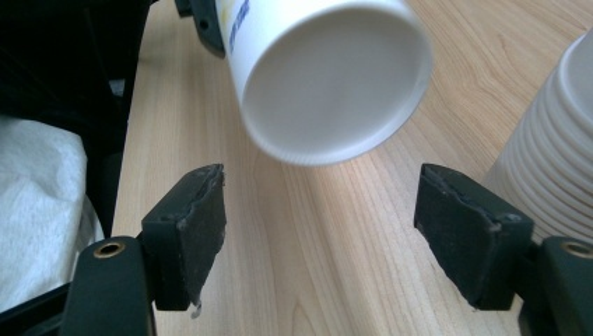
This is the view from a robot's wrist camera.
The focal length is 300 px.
distance camera to the spot at pixel (453, 24) = 285 mm
range to the spot at pixel (386, 214) = 193 mm
the spot at pixel (308, 245) range from camera = 192 mm
the spot at pixel (158, 228) distance from lens = 66 mm
the spot at pixel (479, 256) depth from viewpoint = 71 mm
the spot at pixel (90, 115) depth (from camera) = 339 mm
the spot at pixel (17, 272) range from camera = 207 mm
